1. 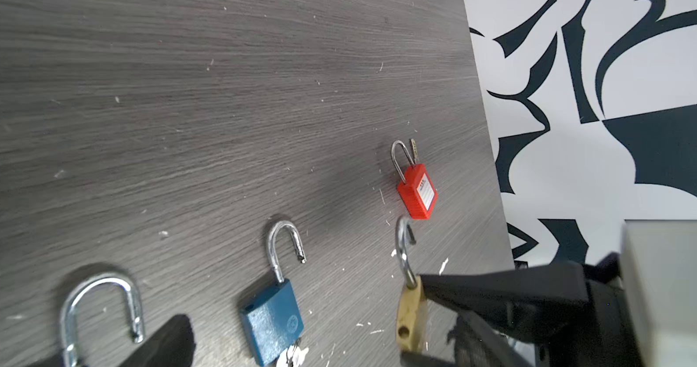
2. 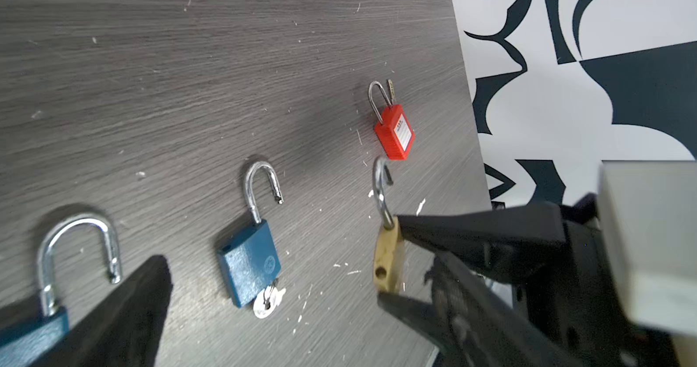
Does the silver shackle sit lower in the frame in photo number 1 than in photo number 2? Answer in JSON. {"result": "yes"}
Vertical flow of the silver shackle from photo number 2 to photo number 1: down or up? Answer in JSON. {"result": "down"}
